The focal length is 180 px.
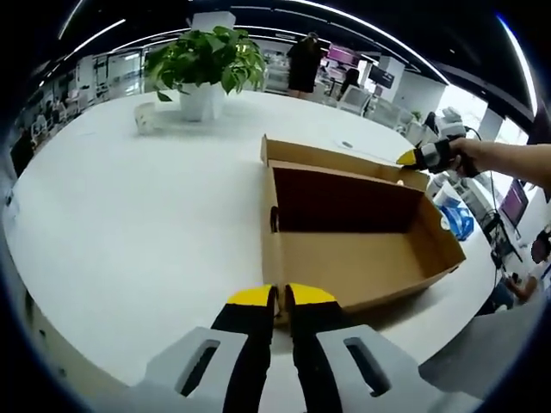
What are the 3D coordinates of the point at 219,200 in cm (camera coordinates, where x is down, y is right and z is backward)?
(-0.8, -9.8, -27.4)

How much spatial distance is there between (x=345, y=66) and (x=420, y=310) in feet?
12.105

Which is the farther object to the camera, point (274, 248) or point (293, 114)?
point (293, 114)

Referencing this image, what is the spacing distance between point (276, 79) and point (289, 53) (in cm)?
58.6

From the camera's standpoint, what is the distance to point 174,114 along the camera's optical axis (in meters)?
0.502

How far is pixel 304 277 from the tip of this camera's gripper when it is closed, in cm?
8.7

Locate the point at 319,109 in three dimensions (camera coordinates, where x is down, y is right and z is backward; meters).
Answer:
(-0.496, 0.195, -0.845)

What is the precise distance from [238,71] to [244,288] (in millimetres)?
509

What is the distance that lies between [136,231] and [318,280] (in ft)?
0.849

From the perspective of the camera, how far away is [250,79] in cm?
46.6

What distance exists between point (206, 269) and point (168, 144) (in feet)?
1.109

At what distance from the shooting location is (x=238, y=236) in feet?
0.774

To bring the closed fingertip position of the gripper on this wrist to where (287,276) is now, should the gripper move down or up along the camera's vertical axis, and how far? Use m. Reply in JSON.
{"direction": "down", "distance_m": 0.031}

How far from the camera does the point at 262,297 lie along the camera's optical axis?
0.299ft

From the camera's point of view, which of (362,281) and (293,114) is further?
(293,114)

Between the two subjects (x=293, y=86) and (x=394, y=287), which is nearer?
(x=394, y=287)

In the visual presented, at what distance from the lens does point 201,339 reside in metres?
0.051

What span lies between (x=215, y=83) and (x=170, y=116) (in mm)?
238

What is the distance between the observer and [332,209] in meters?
0.245

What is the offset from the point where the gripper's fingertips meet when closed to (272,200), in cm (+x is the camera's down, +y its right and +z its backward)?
(-5.4, -0.6, -3.6)

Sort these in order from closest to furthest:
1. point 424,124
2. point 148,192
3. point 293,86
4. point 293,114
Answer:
point 148,192
point 293,114
point 293,86
point 424,124

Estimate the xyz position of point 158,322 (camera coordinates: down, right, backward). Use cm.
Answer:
(12.7, -13.4, -13.2)

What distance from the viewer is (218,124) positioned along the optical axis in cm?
47.8

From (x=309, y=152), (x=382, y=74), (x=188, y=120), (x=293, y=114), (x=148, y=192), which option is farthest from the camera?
(x=382, y=74)

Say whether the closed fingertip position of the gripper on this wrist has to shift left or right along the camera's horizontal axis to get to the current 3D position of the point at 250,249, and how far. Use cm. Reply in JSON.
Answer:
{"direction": "left", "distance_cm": 3.9}

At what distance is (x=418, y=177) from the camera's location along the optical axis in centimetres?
28.6

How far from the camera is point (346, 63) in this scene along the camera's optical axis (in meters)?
2.406
